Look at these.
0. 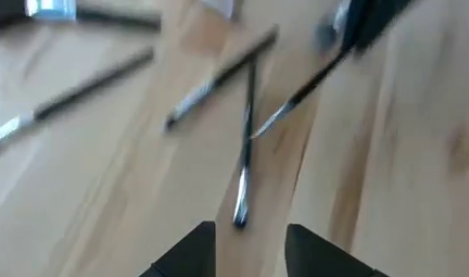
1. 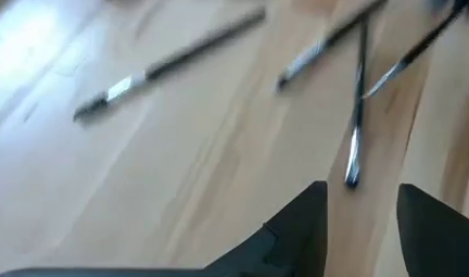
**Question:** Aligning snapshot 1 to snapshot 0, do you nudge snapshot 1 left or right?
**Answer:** left

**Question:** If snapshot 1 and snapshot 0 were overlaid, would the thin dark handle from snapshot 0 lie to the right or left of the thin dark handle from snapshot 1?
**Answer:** left

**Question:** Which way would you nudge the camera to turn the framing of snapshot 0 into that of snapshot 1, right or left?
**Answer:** left

